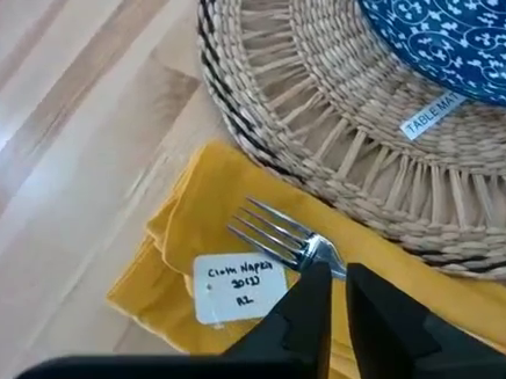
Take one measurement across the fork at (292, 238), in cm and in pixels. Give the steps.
True size ≈ 2.3 cm
Edge pixels: (280, 261), (301, 225)
Apparent size = sqrt((301 - 280)^2 + (261 - 225)^2) = 42 px
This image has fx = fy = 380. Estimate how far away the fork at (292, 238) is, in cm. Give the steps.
Depth = focal length * true size / apparent size = 380 * 2.3 / 42 = 20.8 cm
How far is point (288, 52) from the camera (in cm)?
25.7
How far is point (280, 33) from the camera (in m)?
0.261
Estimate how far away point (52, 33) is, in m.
0.267
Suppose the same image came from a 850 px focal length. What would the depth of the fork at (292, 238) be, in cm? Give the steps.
Depth = focal length * true size / apparent size = 850 * 2.3 / 42 = 46.5 cm
